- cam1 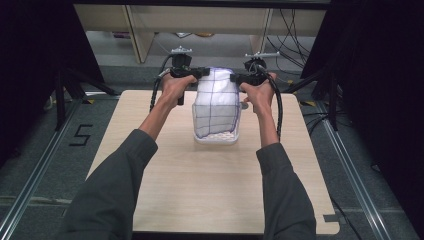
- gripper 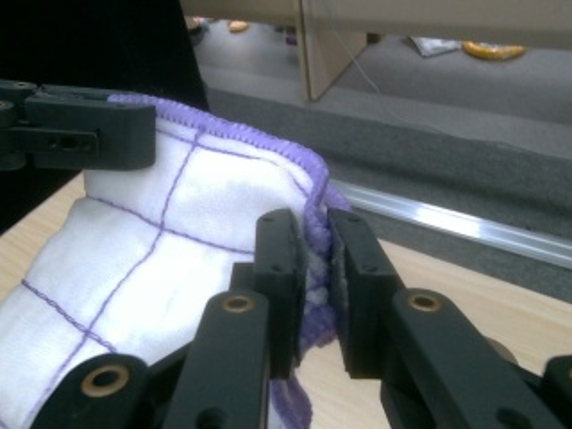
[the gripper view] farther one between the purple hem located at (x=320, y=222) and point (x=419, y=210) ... point (x=419, y=210)
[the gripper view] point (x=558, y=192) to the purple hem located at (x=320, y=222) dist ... 1.4 metres
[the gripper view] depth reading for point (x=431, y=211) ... 1.2 metres
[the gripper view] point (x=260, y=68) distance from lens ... 2.0 metres
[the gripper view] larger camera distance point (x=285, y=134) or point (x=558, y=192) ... point (x=285, y=134)
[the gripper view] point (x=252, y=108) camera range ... 1.8 metres
